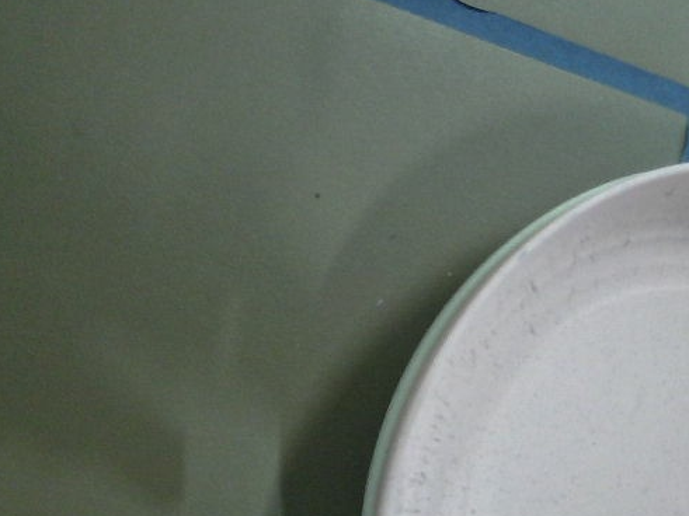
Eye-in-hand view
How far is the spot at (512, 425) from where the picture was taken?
8.0 inches.
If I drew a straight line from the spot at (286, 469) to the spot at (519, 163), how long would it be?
4.9 inches.
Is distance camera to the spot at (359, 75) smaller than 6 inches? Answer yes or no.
No.
